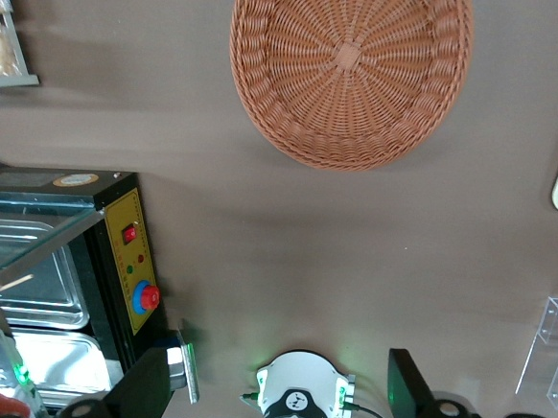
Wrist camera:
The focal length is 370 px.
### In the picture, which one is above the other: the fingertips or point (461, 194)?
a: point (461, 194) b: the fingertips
a

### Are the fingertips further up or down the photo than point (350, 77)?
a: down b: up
a

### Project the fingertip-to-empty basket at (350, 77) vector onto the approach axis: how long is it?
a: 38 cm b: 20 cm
a

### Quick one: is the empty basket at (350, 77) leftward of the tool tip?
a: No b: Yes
a

